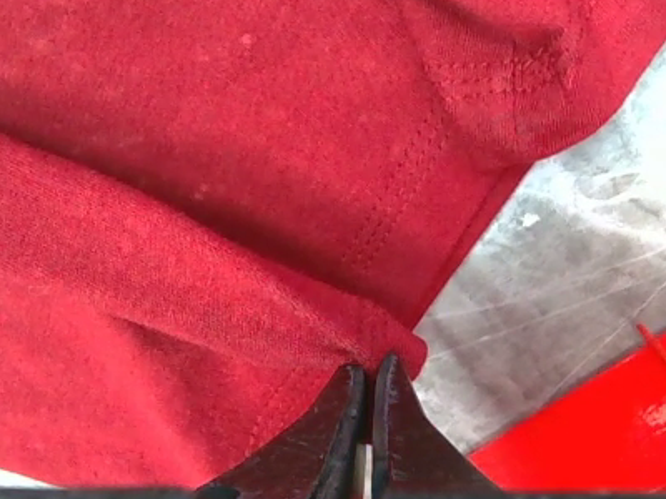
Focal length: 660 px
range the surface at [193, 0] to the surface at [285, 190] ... 4.8 centimetres
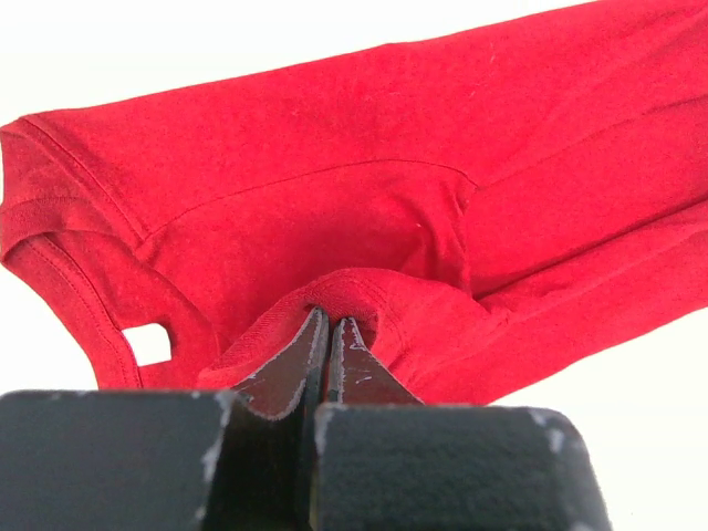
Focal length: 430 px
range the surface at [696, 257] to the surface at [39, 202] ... 49.3 centimetres
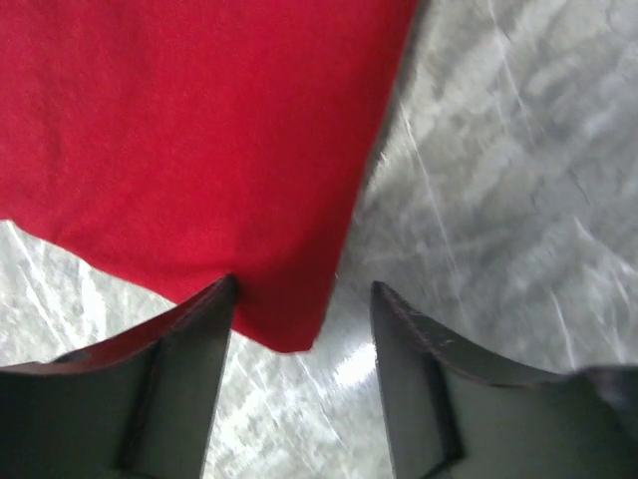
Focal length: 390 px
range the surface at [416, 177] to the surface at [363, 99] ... 3.3 centimetres
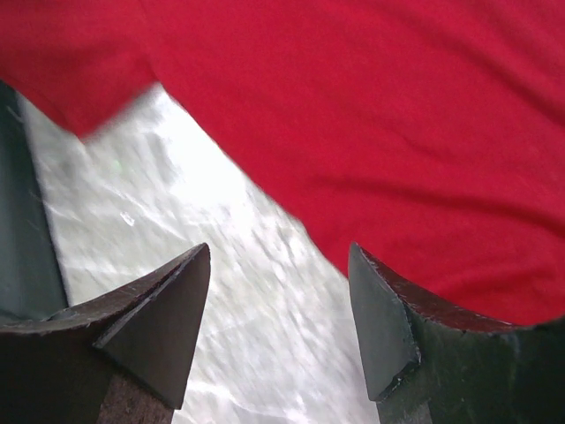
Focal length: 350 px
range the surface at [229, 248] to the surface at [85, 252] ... 13.3 centimetres
